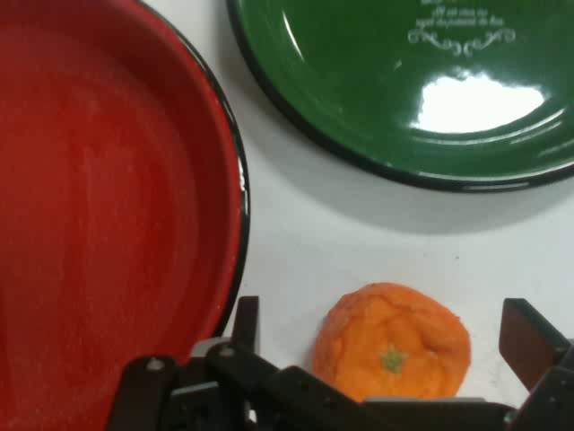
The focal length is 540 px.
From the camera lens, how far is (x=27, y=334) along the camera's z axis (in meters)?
0.242

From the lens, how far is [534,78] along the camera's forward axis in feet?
0.856

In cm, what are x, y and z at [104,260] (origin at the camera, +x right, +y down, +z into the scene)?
(-8.4, 2.1, 25.0)

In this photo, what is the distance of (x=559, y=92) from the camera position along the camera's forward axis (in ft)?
0.849

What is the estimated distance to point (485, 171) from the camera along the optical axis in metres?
0.235

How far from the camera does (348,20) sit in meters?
0.271

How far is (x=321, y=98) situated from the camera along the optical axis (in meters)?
0.259

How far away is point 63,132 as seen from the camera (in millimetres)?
264

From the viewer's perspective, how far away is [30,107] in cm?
26.6

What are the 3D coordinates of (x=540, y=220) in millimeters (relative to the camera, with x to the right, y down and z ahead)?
(117, 3, 253)

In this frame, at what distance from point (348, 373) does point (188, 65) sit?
0.151 m

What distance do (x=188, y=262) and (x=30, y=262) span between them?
0.239 ft

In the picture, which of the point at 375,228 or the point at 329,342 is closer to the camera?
the point at 329,342

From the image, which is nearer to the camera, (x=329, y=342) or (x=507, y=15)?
(x=329, y=342)

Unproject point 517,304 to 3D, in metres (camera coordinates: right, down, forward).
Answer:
(0.068, 0.027, 0.162)

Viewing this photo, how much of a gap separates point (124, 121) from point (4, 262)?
0.278ft

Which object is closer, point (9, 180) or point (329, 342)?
point (329, 342)

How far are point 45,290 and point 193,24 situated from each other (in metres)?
0.149

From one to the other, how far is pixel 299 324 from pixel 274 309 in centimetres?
1.3

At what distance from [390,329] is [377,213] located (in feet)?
0.230

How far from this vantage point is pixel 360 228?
0.254m
